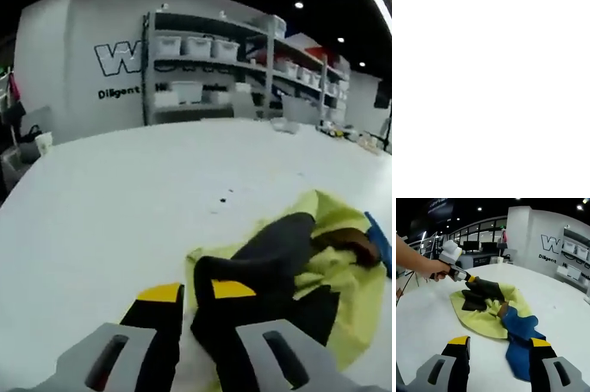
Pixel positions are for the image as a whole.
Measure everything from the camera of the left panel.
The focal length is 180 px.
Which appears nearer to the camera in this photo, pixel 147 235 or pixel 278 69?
pixel 147 235

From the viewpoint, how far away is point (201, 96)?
2.00 meters

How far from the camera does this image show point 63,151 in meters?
0.52

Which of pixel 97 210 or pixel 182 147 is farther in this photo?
pixel 182 147

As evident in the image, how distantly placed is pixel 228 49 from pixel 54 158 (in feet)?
6.72

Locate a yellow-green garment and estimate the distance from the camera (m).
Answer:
(344, 278), 0.138 m

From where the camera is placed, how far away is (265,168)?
0.40 metres

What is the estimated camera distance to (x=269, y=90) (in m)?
1.95

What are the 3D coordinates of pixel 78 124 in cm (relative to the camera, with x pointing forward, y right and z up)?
(181.4, -145.9, 88.9)

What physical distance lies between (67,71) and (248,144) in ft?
7.32

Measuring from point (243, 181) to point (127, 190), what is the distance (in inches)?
8.45

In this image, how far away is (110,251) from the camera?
196mm

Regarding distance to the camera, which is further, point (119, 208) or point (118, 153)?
point (118, 153)

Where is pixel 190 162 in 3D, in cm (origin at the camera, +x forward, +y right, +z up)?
(40.8, -1.4, 7.6)

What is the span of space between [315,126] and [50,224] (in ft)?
4.79

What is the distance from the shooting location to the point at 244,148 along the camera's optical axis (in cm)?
50.3

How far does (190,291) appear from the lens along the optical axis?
16.1 centimetres

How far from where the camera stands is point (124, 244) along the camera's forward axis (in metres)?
0.21
